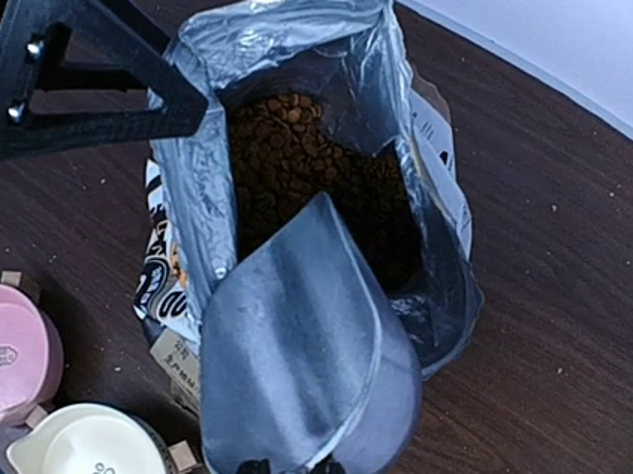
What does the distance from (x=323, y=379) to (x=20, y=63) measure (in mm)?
125

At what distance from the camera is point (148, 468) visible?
0.363 meters

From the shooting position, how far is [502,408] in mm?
425

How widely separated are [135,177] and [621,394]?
1.777ft

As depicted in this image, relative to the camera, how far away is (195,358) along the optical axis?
26.9 cm

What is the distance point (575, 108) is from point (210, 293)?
555 millimetres

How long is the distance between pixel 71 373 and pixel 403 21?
551 millimetres

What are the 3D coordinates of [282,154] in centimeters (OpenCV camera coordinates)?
(-2.0, -4.7, 28.7)

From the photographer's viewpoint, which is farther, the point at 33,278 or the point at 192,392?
the point at 33,278

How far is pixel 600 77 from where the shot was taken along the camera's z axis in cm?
54.5

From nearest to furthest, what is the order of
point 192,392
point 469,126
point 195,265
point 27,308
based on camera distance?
point 195,265 → point 192,392 → point 27,308 → point 469,126

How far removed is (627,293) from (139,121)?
1.671 feet

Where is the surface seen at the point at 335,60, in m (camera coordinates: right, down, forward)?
(0.011, -0.092, 0.255)

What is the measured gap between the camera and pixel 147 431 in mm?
358

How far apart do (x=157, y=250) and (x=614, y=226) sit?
0.473m

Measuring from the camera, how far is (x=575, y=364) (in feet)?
1.452

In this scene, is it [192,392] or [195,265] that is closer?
[195,265]

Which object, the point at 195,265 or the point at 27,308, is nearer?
the point at 195,265

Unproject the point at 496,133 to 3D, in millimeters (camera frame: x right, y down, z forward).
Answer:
(202, -113, 537)

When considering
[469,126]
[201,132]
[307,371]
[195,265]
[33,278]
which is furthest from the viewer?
[469,126]

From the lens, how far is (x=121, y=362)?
423mm

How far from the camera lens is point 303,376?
11.9 centimetres

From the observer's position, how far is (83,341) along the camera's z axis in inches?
16.83
